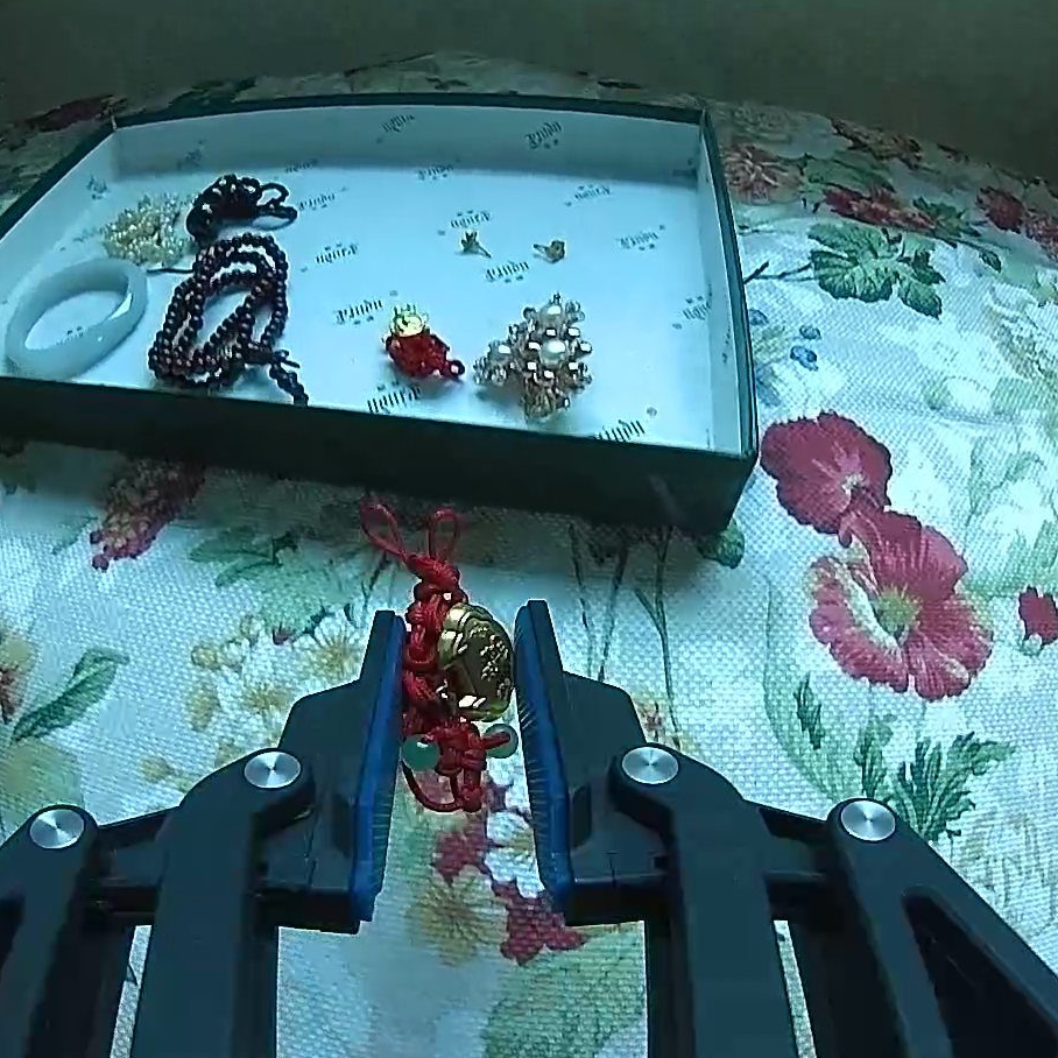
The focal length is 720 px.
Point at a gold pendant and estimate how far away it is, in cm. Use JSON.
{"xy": [475, 650], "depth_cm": 11.6}
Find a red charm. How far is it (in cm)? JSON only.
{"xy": [417, 351], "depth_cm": 23.0}
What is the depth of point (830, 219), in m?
0.296
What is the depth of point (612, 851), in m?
0.067
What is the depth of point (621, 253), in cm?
27.8
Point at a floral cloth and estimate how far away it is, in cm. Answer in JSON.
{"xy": [1032, 582], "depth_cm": 17.1}
